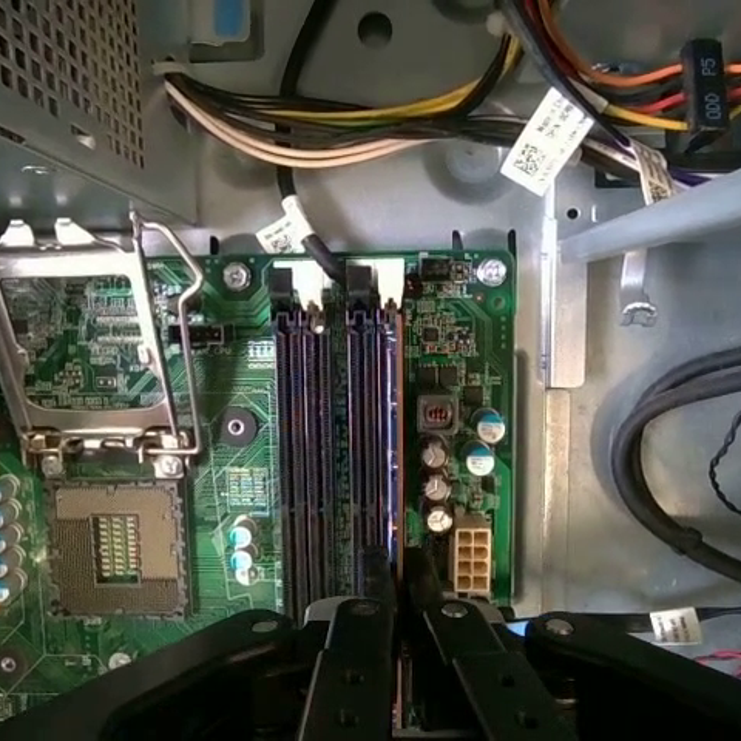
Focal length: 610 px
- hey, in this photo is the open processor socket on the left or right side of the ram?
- Left
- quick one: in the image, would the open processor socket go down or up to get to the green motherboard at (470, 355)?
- Up
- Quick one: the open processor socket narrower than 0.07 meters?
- Yes
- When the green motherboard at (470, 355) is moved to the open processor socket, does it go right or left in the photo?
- Left
